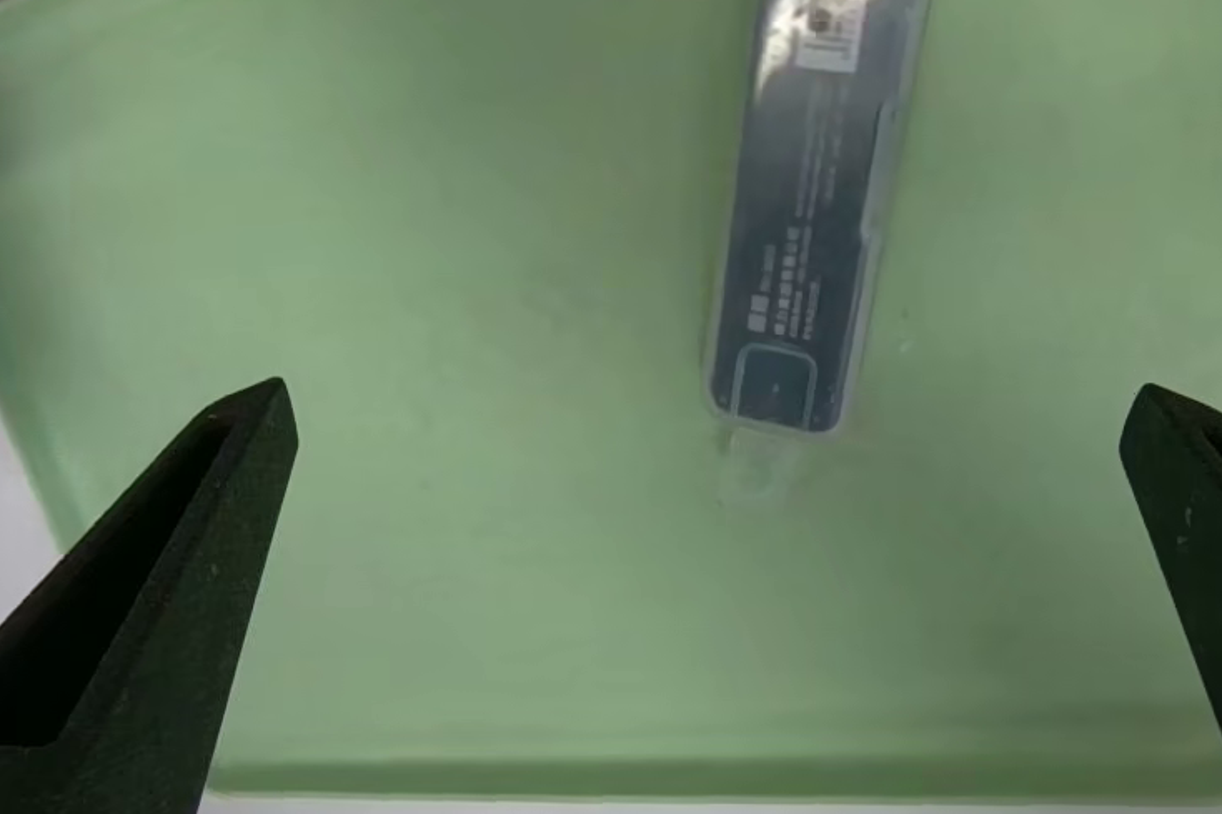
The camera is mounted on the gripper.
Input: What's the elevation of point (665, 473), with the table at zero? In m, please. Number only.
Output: 0.000
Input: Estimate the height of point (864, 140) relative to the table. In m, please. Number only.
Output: 0.017
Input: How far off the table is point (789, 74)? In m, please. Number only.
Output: 0.017
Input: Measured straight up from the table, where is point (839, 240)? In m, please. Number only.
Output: 0.016
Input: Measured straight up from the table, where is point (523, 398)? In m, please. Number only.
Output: 0.000
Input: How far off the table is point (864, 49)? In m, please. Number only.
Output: 0.017
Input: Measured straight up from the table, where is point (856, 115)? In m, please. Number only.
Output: 0.017
